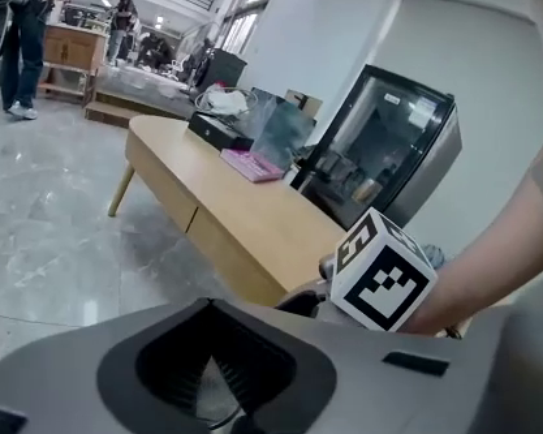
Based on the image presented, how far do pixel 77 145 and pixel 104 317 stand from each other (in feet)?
3.775

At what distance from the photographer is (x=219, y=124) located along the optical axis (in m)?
0.727

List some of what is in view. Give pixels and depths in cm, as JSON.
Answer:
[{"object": "long table", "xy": [242, 214], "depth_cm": 42.8}]

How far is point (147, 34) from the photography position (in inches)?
137.91

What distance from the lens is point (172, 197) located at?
1.458 ft

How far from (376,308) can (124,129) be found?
1.979 m

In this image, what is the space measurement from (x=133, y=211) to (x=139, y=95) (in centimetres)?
183.5

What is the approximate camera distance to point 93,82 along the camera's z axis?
1.218 meters

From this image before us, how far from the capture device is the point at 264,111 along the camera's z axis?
1.552m

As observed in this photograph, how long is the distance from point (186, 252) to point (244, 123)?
1422 mm

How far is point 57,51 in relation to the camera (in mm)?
690

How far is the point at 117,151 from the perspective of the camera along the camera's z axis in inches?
40.36

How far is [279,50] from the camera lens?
2273 millimetres

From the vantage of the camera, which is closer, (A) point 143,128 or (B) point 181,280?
(A) point 143,128

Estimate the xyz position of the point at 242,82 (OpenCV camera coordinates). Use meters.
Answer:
(-0.366, -2.233, 2.854)

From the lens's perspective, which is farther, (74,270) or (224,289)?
(224,289)

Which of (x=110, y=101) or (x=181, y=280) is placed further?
(x=110, y=101)

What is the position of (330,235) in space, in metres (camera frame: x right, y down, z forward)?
(0.183, 0.057, 0.633)
